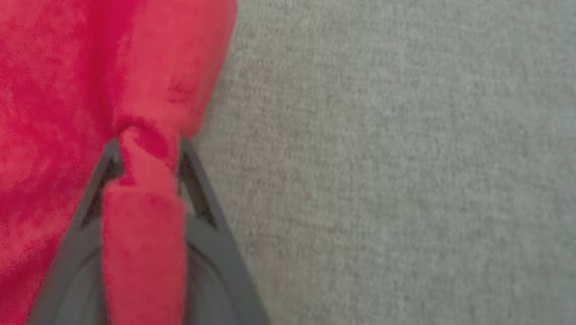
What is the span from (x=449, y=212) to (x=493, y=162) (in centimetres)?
2.1

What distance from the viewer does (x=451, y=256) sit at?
12.9 cm

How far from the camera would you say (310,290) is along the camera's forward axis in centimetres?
11.8

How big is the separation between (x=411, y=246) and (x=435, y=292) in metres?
0.011

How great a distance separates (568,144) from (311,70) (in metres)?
0.070

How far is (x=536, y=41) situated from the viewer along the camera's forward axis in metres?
0.175

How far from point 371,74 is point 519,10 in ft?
0.204

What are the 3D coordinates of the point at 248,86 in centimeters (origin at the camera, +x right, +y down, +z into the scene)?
(-1.1, -2.1, 14.3)

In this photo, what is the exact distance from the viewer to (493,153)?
147mm

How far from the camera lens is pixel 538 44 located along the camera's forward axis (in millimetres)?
174

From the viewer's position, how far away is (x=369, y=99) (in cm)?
14.9

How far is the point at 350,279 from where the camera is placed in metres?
0.121

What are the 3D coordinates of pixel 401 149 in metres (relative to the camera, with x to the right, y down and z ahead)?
(0.029, -0.004, 0.142)

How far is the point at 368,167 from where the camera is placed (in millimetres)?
137

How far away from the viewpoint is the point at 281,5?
162 millimetres

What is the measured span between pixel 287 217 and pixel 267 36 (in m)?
0.059

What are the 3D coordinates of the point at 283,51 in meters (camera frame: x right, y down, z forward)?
(-0.001, -0.033, 0.152)

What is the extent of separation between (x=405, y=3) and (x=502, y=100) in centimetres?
4.3
